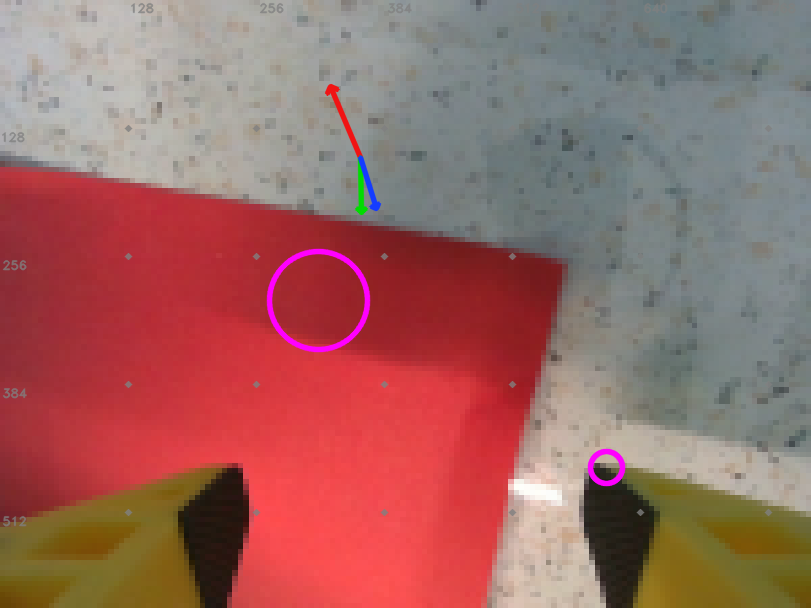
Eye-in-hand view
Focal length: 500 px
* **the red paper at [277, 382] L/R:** left
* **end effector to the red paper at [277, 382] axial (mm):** 38
